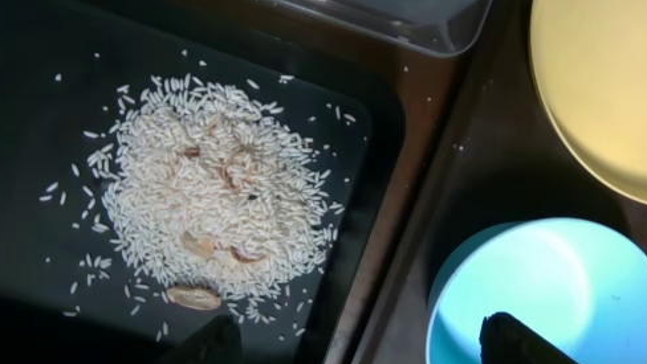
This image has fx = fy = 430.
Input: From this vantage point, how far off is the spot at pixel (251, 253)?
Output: approx. 22.5 centimeters
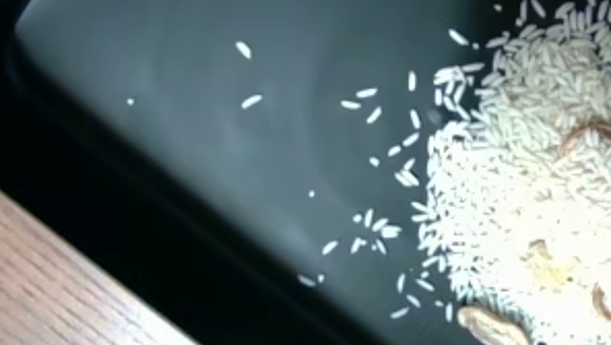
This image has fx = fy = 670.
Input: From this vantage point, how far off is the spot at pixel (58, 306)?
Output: approx. 25.9 centimeters
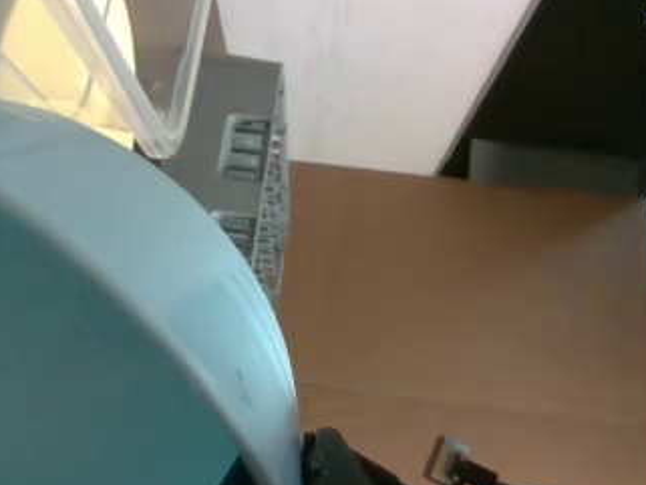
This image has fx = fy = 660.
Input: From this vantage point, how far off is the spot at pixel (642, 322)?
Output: approx. 124.7 centimeters
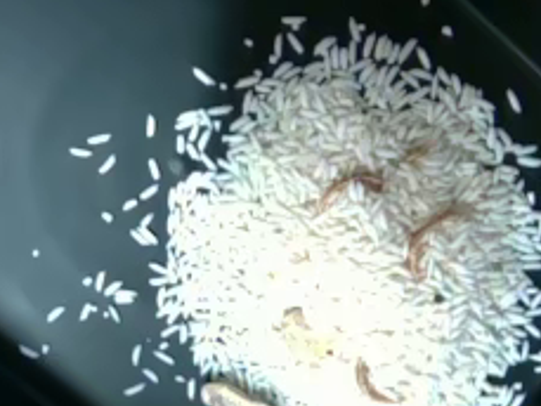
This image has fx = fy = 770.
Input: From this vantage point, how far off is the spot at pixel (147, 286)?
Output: approx. 22.2 centimeters
